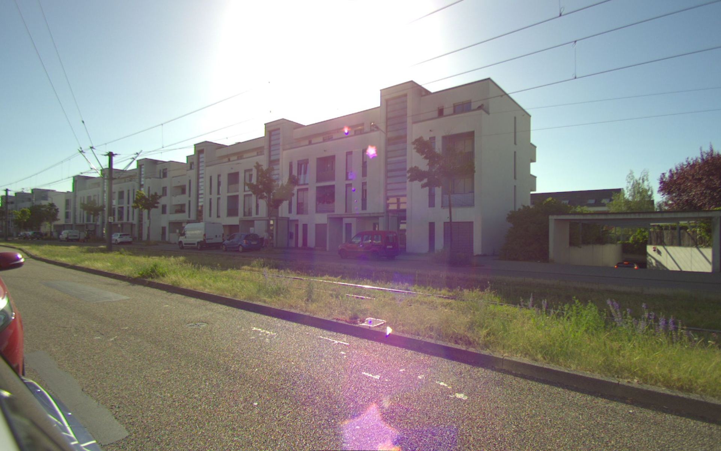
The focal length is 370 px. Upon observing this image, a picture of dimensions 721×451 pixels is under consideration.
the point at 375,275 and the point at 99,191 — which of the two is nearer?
the point at 375,275

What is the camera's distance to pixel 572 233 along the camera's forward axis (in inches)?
897

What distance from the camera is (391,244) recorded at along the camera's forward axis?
21.8 m

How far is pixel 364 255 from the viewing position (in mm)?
22110

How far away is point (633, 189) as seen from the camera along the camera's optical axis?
49911 millimetres

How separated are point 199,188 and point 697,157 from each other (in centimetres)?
5081

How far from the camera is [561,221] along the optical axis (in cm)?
2105

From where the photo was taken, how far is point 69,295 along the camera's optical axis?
8.63 m

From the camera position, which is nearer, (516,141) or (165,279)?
(165,279)

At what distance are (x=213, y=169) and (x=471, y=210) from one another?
34.4 m

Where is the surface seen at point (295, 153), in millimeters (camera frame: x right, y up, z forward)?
(-5975, 6887, 37855)

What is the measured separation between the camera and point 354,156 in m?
32.8

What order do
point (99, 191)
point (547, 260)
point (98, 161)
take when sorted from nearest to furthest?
1. point (547, 260)
2. point (98, 161)
3. point (99, 191)

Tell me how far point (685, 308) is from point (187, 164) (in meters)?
57.7

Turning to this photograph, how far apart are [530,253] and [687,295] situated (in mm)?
12671

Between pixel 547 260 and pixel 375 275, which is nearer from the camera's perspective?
pixel 375 275

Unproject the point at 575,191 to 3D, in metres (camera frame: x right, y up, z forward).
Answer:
(39.94, 5.79, 68.00)

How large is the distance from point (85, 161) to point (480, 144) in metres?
27.9

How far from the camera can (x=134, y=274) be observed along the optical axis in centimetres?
1133

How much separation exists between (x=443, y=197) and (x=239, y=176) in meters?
26.3

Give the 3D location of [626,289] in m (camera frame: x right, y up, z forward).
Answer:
(7.44, -1.75, 10.26)

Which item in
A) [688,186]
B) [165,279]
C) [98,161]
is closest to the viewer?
[165,279]

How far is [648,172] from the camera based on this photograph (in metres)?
49.8
